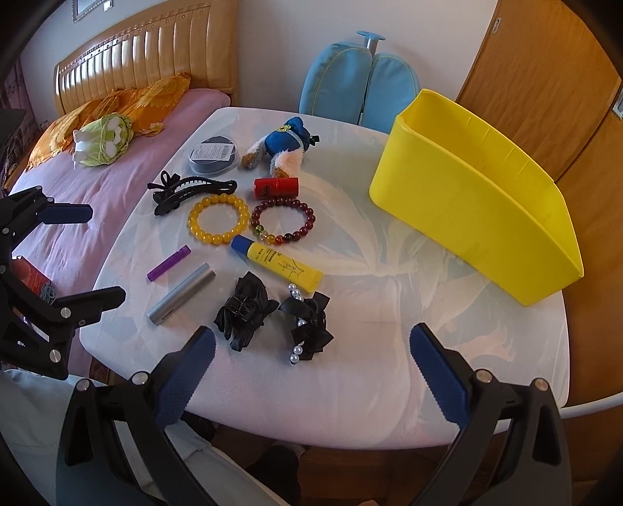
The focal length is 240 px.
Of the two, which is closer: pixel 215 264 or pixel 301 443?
pixel 301 443

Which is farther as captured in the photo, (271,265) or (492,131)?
(492,131)

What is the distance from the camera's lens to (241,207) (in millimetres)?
269

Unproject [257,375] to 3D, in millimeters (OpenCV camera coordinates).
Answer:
(-51, 105, 193)

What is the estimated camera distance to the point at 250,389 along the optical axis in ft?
0.610

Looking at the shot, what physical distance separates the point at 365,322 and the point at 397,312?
0.039 meters

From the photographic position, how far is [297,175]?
306mm

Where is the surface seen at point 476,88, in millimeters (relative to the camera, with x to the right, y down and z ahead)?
(694, -732, 641)

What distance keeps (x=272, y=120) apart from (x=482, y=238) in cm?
39.2

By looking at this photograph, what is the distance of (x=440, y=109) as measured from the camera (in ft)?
1.046

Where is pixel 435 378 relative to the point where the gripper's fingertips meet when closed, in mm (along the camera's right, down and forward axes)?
(48, 12, -49)

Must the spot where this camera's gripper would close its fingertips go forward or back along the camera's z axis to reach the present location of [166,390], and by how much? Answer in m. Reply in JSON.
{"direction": "back", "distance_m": 0.068}

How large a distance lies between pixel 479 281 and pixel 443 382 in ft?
0.873

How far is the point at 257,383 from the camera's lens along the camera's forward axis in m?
0.189

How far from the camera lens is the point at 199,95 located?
79.8 centimetres

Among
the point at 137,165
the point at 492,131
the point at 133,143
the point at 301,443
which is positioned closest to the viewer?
the point at 301,443

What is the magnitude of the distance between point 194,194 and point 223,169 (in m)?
0.056

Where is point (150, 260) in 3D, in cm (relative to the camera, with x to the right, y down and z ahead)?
(-19.1, 0.2, 23.1)

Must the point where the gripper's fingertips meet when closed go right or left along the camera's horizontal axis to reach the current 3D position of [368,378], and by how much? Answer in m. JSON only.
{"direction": "right", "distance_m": 0.051}

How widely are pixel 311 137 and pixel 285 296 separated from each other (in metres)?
0.223

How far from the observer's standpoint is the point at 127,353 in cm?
17.9

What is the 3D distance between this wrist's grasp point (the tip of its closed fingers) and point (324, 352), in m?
0.097

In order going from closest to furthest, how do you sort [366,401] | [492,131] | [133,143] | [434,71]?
1. [366,401]
2. [492,131]
3. [133,143]
4. [434,71]

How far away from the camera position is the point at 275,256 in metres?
0.235

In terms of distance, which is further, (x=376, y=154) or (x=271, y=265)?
(x=376, y=154)

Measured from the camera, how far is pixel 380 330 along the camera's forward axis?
0.743 feet

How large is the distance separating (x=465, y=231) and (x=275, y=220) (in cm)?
23.3
